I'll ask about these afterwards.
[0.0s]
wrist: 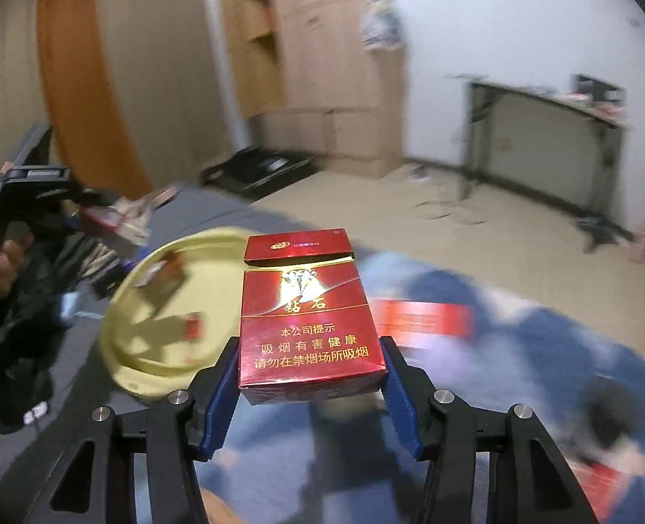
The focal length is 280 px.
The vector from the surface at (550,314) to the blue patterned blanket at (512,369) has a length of eleven centimetres.
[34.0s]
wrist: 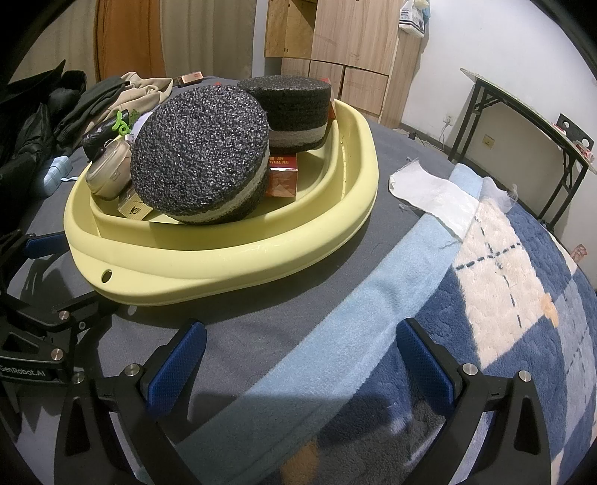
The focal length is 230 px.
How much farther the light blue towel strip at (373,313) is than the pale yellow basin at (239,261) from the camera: two centimetres.
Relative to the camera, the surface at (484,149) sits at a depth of one hundred twenty centimetres.
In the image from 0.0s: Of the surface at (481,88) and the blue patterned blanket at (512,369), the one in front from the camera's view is the blue patterned blanket at (512,369).
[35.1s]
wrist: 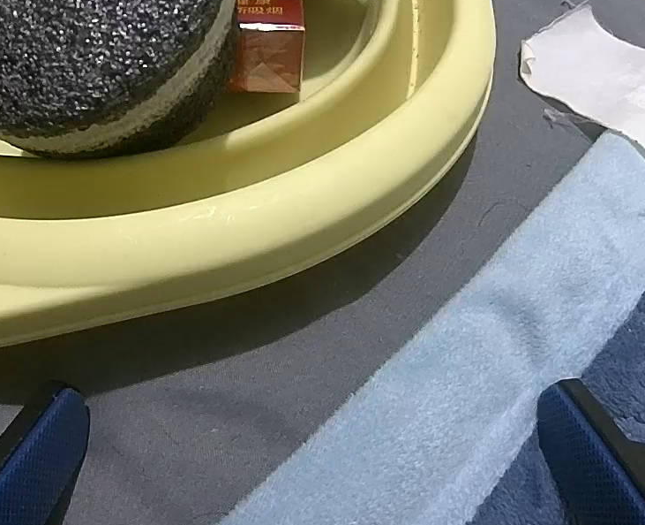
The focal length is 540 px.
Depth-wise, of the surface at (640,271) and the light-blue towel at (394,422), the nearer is the light-blue towel at (394,422).
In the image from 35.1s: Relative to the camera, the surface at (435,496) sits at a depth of ten centimetres.
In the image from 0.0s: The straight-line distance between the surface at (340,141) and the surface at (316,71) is fifty-five centimetres.
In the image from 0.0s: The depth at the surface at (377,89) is one hundred fifty-two centimetres.
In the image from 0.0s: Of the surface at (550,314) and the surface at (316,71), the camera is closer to the surface at (550,314).
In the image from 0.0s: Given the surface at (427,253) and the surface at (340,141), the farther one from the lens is the surface at (340,141).
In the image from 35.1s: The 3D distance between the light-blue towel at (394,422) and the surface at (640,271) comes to eight centimetres.
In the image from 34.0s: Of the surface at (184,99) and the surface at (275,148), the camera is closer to the surface at (184,99).
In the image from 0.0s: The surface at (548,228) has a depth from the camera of one hundred thirty-nine centimetres.
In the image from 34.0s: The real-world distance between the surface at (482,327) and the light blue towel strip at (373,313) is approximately eight centimetres.
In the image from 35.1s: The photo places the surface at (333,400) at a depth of eleven centimetres.
